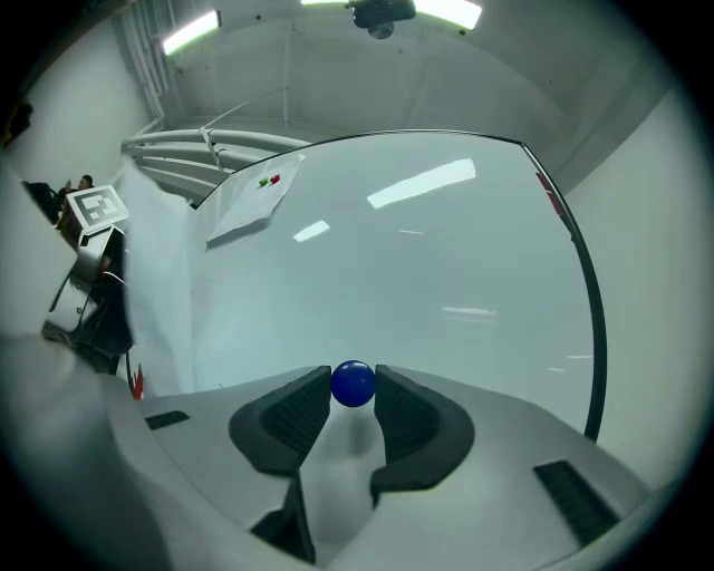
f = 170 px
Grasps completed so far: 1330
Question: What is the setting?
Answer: An indoor room with a whiteboard

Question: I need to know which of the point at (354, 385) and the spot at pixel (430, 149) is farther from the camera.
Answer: The spot at pixel (430, 149).

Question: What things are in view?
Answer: Gripper, blue ball, whiteboard, paper, ceiling lights

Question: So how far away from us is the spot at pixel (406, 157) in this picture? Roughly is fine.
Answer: 0.27 metres.

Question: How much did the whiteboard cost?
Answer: I can't tell the whiteboard's price from the photo.

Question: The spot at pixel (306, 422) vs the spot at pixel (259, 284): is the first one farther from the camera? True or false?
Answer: False.

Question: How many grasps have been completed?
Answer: 1330 grasps have been completed so far.

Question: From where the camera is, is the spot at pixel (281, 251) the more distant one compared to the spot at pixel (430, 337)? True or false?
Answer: True.

